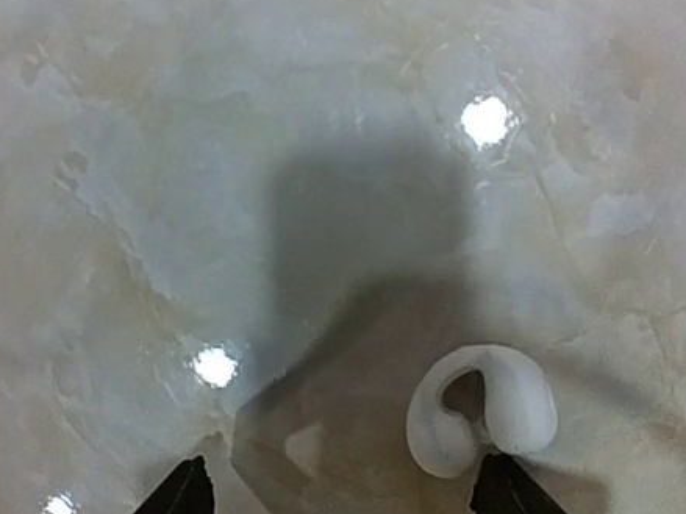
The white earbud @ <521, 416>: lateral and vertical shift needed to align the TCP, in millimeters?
You'd go 32 mm to the right and 17 mm up.
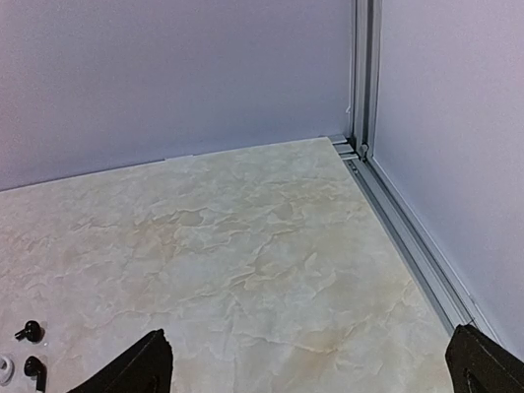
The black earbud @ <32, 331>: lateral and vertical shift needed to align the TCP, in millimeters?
You'd go 230 mm to the left and 110 mm down.
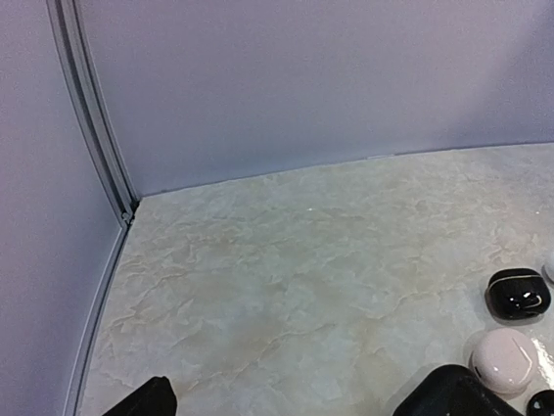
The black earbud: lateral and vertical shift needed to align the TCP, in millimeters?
You'd go 155 mm to the right and 86 mm down.
